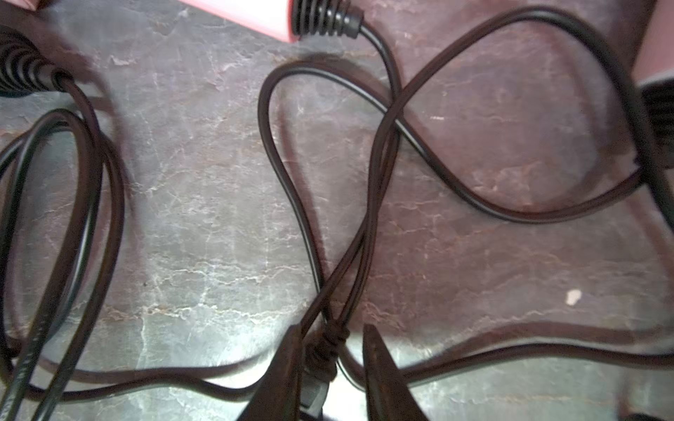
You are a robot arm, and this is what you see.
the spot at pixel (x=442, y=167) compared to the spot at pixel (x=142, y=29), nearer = spot at pixel (x=442, y=167)
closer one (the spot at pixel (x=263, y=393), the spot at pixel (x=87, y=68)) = spot at pixel (x=263, y=393)
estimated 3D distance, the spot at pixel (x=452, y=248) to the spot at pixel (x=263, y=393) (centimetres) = 9.5
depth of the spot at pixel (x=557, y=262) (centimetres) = 10.8
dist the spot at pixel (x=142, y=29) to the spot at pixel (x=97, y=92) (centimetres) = 4.1
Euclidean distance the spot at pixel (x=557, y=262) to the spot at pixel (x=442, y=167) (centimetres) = 6.7
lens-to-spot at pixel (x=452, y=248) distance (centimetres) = 11.2
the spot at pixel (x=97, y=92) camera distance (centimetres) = 13.0
